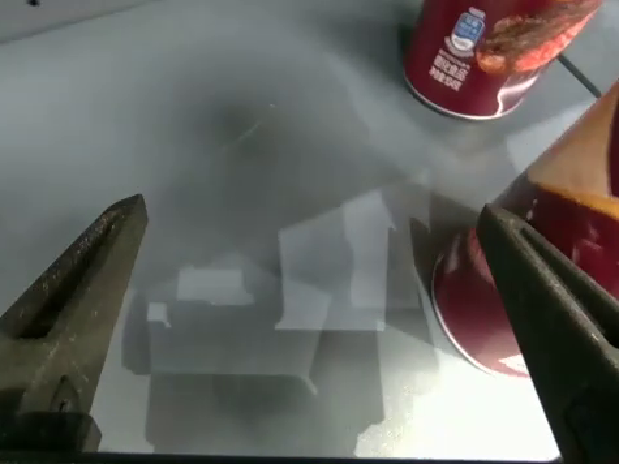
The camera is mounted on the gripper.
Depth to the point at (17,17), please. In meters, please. 0.211 meters
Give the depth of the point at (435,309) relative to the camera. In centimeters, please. 17.6 centimeters
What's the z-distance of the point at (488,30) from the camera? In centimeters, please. 18.2 centimeters
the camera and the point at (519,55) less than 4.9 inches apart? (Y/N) N
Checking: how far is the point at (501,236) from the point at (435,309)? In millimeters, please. 67 millimeters
